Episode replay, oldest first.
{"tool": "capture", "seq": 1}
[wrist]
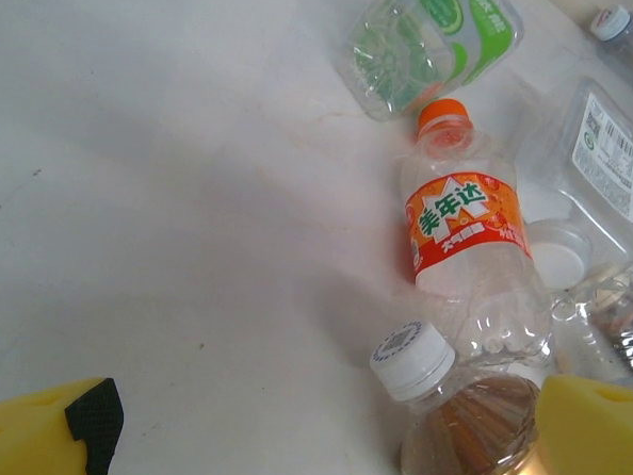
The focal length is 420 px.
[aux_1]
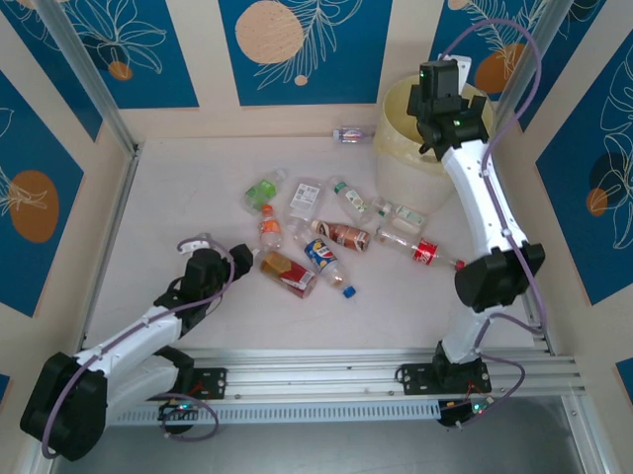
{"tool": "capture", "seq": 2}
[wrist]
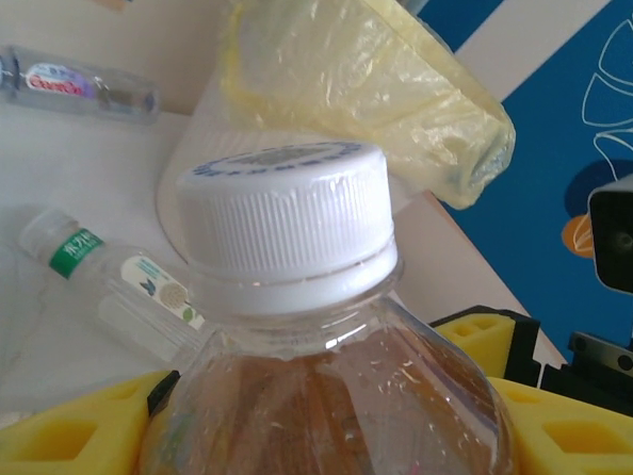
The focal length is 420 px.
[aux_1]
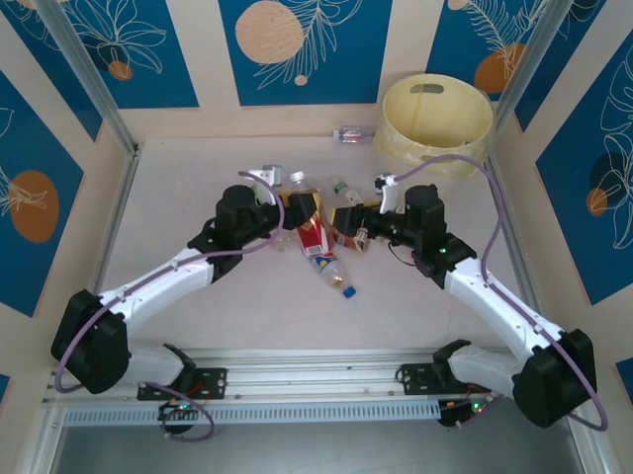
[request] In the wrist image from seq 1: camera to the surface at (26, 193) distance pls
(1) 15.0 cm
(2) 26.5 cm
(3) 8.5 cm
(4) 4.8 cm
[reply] (1) 15.0 cm
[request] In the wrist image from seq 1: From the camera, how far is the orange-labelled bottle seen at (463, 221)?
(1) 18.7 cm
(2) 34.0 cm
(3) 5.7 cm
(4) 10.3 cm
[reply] (1) 18.7 cm
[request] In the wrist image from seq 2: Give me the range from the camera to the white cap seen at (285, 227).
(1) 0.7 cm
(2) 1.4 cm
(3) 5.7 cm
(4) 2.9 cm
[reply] (3) 5.7 cm
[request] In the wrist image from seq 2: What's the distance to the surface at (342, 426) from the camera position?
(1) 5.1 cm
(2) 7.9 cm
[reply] (1) 5.1 cm
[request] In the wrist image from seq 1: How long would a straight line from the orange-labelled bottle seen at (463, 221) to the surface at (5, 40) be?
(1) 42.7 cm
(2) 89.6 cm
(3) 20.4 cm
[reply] (3) 20.4 cm
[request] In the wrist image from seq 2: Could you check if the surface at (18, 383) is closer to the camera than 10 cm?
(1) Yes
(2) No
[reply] (2) No
